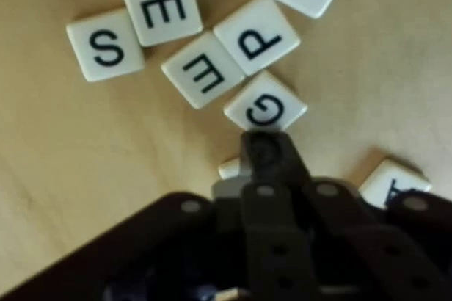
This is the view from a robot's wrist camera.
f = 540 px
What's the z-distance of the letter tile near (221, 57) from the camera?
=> 15.6 centimetres
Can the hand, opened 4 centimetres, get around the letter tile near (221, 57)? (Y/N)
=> Y
